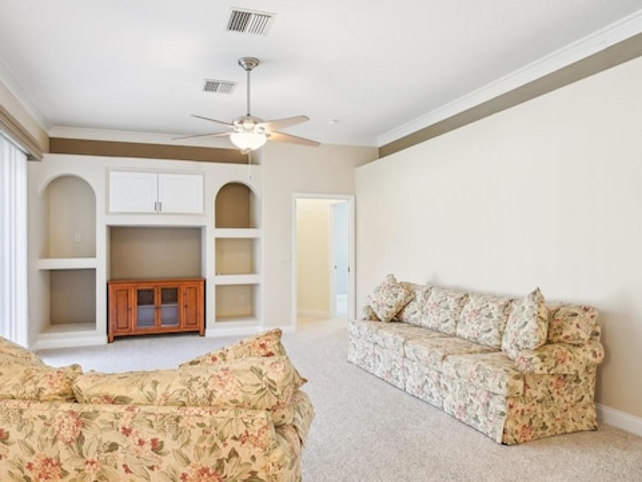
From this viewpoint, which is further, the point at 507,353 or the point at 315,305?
the point at 315,305

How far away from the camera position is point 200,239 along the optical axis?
6.82 metres

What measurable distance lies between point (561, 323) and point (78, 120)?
5735 mm

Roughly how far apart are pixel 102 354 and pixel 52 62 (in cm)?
326

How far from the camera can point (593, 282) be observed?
3.44 m

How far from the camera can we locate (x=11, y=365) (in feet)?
5.32

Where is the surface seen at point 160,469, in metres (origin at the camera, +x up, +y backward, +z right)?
(-0.77, -1.49, -0.54)

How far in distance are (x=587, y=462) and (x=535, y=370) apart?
22.2 inches

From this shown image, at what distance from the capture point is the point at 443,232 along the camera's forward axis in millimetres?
5046

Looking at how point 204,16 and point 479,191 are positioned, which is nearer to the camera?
point 204,16

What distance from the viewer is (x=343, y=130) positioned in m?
6.26

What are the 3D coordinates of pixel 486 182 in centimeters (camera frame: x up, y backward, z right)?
(56, -444, 158)

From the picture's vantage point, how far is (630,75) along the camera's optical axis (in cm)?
319

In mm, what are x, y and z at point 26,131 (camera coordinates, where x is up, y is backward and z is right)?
(1157, -4610, -3119)

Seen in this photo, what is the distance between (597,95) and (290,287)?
4347 mm

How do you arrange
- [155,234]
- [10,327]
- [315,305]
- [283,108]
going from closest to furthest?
[10,327], [283,108], [155,234], [315,305]

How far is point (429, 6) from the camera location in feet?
10.2

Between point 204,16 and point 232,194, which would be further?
point 232,194

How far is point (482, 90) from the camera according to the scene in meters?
4.71

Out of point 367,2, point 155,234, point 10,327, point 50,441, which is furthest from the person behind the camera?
point 155,234

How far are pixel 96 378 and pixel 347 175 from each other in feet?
18.3

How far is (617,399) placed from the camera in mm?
3284

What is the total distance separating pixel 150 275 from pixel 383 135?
13.2 feet
